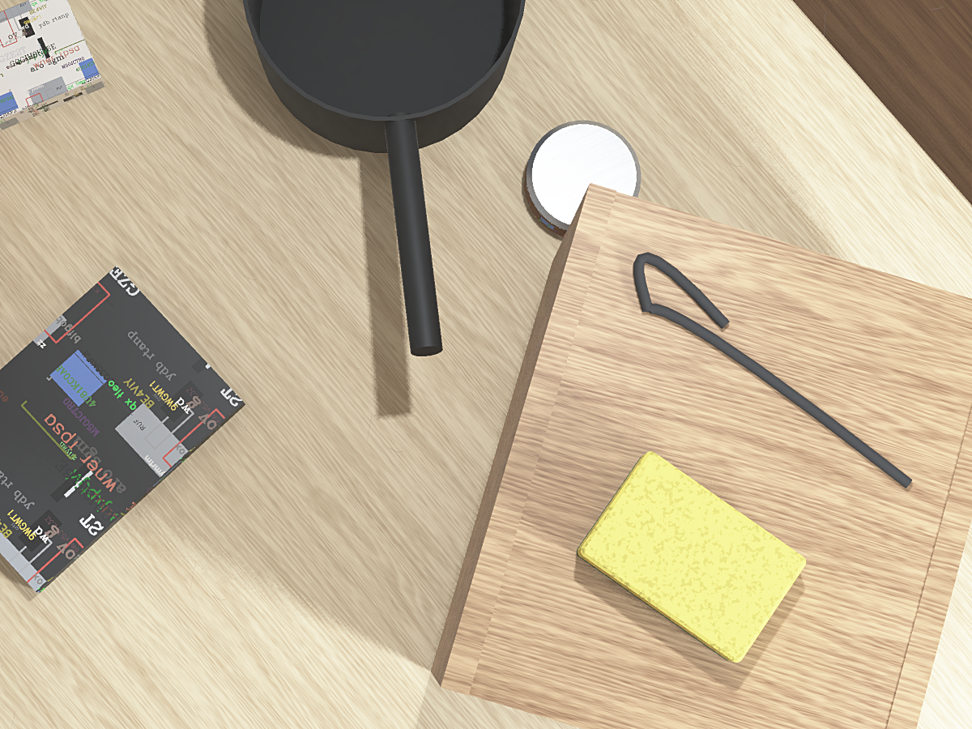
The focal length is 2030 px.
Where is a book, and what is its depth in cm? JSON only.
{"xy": [96, 424], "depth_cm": 147.4}
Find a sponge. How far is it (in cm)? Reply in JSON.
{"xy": [691, 556], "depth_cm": 118.4}
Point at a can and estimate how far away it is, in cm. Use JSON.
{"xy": [573, 168], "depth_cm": 149.5}
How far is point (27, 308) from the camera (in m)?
1.499
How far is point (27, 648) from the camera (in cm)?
147.1
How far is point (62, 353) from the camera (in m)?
1.479
